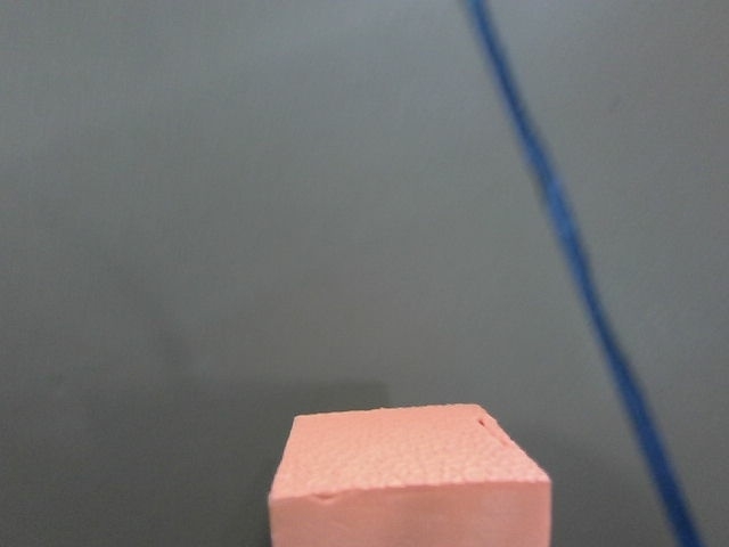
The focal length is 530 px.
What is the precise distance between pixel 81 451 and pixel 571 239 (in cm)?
20.7

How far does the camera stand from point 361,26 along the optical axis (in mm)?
214

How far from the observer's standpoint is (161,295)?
0.655ft

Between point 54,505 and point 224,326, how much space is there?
0.289 feet

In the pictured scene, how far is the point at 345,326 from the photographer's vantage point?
20.7 centimetres

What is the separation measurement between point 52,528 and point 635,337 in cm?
23.6

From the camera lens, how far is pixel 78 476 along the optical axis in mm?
193

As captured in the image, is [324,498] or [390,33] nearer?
[324,498]

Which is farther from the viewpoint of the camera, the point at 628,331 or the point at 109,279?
the point at 628,331

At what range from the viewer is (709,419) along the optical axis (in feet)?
0.724

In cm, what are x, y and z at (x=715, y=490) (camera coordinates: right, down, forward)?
(14.6, 8.9, 21.9)

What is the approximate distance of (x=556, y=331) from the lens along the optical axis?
0.709 ft

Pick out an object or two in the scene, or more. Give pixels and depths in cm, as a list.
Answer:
- orange block (410,479): 11.4 cm

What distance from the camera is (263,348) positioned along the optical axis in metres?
0.203

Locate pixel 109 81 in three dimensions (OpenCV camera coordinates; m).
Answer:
(-0.097, -0.074, 0.202)

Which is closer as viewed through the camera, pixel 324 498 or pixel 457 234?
pixel 324 498

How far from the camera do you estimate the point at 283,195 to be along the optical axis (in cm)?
20.8

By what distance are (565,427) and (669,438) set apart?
0.149 feet
